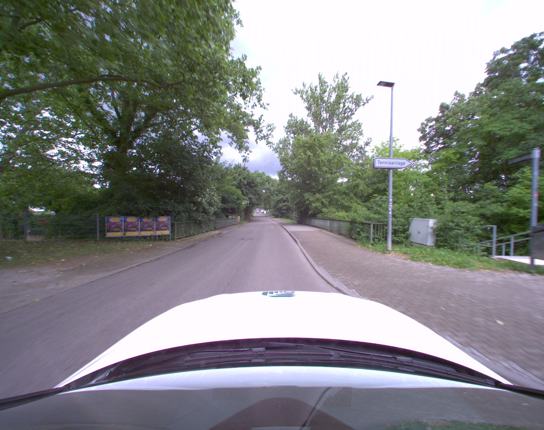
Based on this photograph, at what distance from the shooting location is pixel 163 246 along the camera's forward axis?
982 centimetres

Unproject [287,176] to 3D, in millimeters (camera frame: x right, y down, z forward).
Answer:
(1526, -4715, 26296)

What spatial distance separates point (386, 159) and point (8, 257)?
12870 mm

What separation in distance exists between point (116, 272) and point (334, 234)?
11366mm

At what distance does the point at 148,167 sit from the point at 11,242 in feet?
22.1

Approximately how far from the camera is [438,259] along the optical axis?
5775 millimetres

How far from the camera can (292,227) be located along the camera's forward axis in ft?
66.0

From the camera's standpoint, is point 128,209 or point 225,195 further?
point 225,195

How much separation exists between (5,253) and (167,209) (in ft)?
18.1

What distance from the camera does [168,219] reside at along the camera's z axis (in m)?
11.2

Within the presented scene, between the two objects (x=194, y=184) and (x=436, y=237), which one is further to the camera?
(x=194, y=184)

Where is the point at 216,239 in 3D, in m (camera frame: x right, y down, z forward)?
(-3.64, 1.58, 12.46)

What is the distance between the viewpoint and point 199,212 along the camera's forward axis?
1379 cm

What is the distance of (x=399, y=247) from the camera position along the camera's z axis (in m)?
7.75

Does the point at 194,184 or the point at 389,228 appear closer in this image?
the point at 389,228

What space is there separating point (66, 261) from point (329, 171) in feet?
76.4

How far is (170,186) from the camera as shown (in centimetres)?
1268

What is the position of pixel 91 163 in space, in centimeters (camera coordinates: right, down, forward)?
(-1396, -373, 1543)

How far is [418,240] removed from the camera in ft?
26.8

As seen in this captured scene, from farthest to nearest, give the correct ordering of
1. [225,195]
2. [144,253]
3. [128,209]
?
[225,195] > [128,209] > [144,253]

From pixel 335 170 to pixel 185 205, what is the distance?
21063 millimetres

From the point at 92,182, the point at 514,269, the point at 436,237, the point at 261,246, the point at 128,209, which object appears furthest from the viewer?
the point at 92,182

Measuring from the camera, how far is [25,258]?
6.53m
